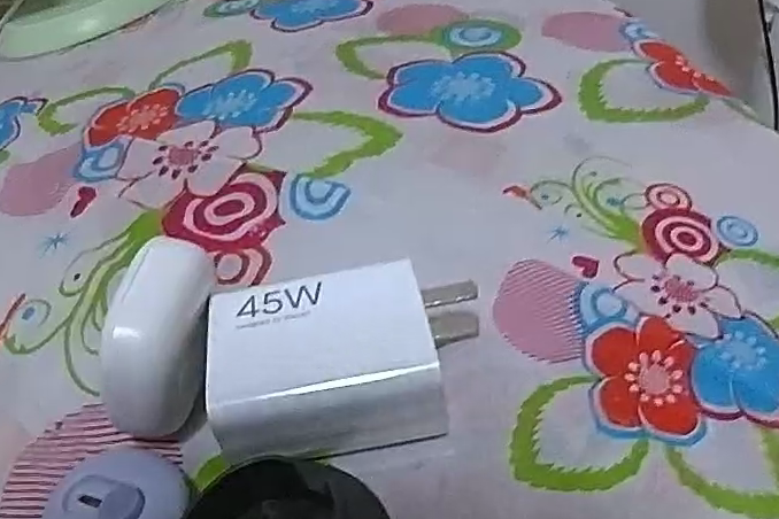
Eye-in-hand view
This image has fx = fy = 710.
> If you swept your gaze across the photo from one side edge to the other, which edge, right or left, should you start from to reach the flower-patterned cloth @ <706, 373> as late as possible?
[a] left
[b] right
a
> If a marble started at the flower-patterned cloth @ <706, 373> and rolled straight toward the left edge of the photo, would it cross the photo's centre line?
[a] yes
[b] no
a
